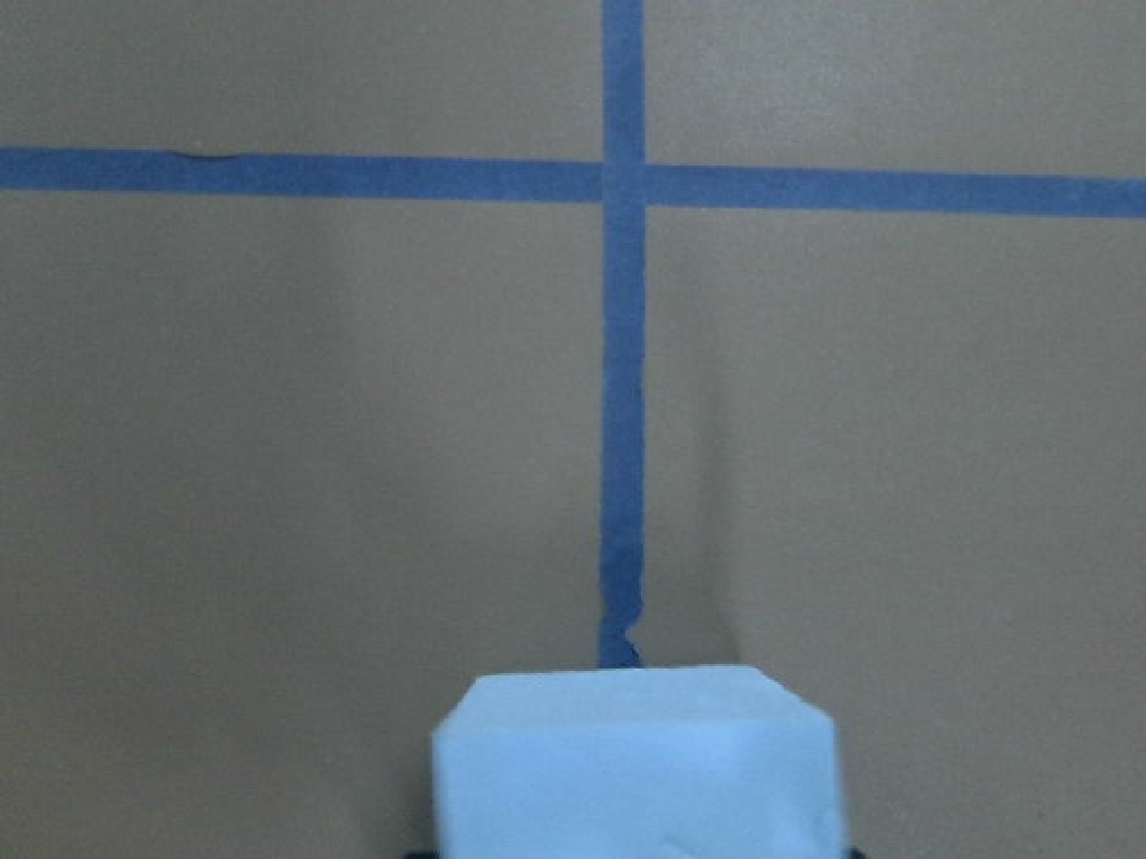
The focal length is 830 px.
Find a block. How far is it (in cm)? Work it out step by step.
Position in the image: (706, 761)
Edges: (434, 762), (837, 762)
Span in the image = 837 - 434 = 403 px
Physical span ≈ 6.1 cm
Depth = focal length * physical span / span in the image = 830 * 6.1 / 403 = 12.6 cm
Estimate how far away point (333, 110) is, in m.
0.193
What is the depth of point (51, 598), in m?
0.180
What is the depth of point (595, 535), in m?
0.187
